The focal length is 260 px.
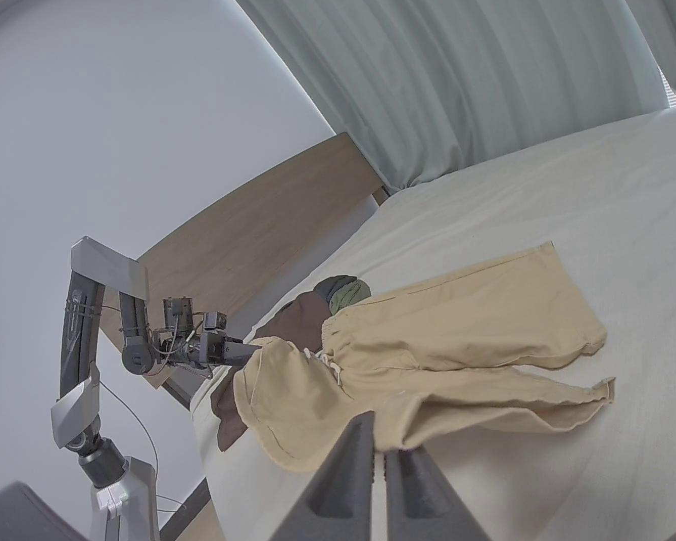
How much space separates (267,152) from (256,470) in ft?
4.229

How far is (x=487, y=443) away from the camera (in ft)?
0.657

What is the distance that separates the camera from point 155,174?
0.974 meters

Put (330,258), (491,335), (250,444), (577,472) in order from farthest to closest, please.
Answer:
(330,258) → (250,444) → (491,335) → (577,472)

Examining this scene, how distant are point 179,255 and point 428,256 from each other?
90.0 cm

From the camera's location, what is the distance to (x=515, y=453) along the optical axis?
0.570ft

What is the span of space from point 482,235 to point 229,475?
0.710m

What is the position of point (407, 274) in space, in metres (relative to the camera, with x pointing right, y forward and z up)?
(0.161, 0.595, -0.010)

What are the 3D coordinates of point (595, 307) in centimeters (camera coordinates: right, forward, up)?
(30.1, 21.7, -4.2)

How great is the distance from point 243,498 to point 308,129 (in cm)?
156.4

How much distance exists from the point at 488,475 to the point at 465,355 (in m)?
0.135

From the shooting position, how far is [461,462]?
0.202 metres

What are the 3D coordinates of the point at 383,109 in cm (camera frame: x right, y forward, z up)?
(21.2, 121.4, 83.2)

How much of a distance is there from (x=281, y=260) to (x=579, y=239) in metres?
1.047

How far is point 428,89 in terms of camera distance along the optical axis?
0.990m

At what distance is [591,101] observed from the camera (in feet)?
1.921

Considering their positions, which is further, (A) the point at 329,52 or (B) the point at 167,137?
(A) the point at 329,52

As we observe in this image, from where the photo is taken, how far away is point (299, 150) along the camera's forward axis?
134.3 cm

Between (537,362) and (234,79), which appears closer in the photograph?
(537,362)

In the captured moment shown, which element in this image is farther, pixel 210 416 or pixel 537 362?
pixel 210 416

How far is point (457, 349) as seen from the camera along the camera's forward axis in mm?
280

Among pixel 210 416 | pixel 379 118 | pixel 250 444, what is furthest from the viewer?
pixel 379 118

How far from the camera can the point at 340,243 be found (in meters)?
1.340
